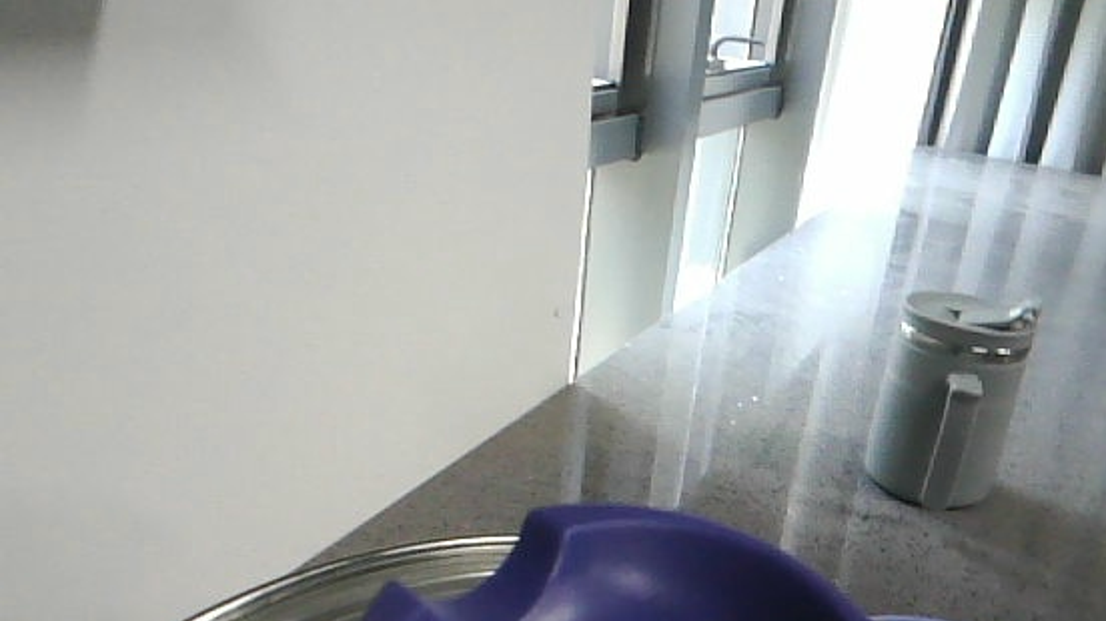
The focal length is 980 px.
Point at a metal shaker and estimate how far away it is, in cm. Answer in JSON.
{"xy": [958, 351], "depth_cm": 61.0}
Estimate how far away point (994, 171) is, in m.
1.997
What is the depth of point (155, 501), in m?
0.400
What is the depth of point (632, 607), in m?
0.118
